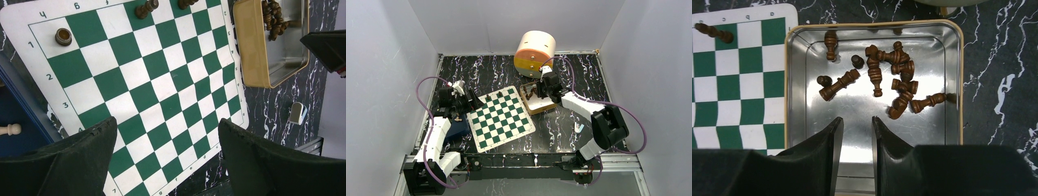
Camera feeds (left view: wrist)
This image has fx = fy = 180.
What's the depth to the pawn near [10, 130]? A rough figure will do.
The pawn near [10, 130] sits 181 millimetres from the camera.

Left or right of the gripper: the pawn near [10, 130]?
In the photo, the pawn near [10, 130] is found to the left of the gripper.

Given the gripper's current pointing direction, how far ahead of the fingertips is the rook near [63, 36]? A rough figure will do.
The approach depth from the fingertips to the rook near [63, 36] is about 84 millimetres.

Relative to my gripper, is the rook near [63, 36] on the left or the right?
To bring the tool in line with the rook near [63, 36], nudge it left.

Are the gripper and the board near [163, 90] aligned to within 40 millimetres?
No

